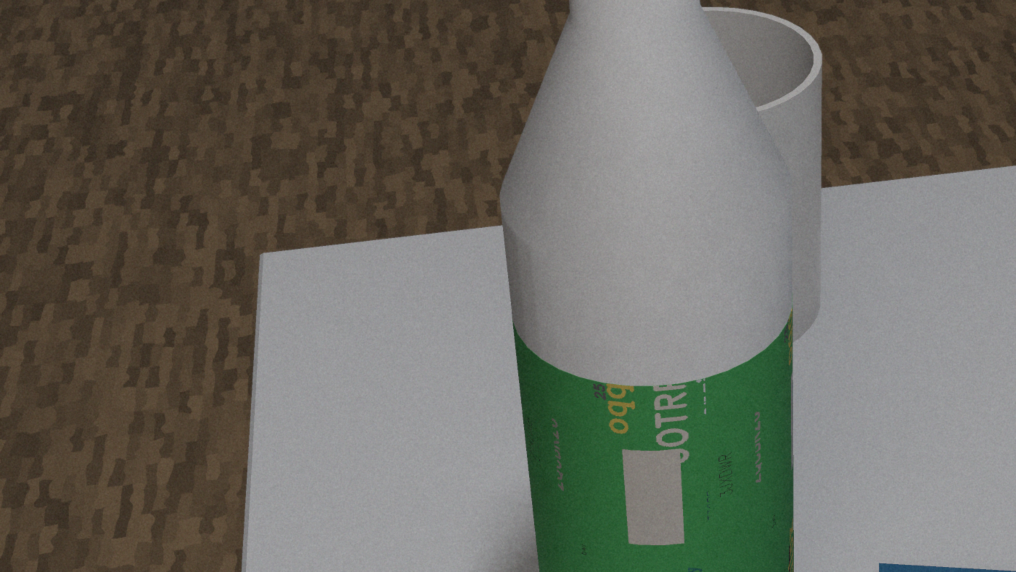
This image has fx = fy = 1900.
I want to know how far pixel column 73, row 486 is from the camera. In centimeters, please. I'd estimate 217.7 centimeters.
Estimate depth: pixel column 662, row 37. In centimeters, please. Maybe 45.4 centimeters.
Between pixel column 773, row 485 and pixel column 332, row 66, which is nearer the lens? Pixel column 773, row 485 sits closer.
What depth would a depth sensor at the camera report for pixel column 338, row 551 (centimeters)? Somewhere near 66.7 centimeters.
